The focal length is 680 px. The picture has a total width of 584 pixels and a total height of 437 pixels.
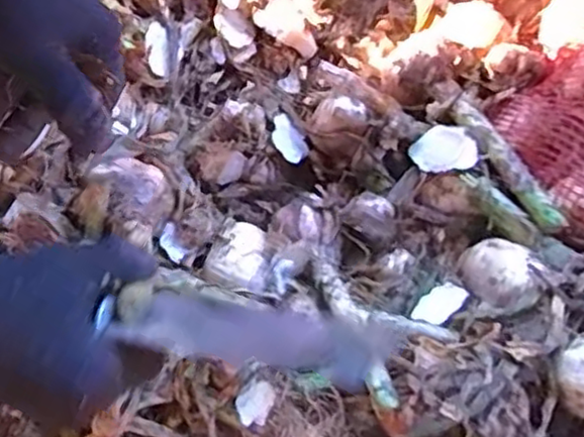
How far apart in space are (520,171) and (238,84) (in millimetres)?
206

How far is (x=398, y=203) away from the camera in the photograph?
1.618 ft

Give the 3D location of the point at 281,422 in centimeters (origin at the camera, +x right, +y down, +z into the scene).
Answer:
(-0.9, 11.5, 40.5)

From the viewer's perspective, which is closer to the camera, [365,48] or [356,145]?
[356,145]

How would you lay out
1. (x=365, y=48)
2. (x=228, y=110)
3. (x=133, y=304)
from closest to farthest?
(x=133, y=304) < (x=228, y=110) < (x=365, y=48)

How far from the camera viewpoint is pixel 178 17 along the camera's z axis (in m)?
0.52

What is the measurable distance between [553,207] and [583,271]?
0.04 m

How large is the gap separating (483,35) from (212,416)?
33.7 cm

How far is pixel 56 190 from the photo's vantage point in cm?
45.4

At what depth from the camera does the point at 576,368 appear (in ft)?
1.34

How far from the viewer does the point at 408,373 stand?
1.290 feet

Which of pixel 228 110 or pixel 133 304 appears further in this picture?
pixel 228 110

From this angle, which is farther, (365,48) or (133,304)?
(365,48)

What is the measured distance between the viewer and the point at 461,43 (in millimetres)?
533

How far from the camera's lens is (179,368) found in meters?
0.43

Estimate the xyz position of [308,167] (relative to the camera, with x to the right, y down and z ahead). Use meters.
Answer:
(0.010, -0.040, 0.517)

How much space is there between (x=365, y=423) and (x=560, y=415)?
0.345 feet

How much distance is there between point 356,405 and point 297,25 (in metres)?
0.28

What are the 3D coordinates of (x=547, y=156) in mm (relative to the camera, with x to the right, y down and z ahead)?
(161, -42, 477)

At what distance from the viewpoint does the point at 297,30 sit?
0.54 meters

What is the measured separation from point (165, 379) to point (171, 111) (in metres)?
0.19

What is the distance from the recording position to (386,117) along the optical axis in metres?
0.47

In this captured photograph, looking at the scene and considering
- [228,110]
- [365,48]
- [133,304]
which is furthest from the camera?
[365,48]
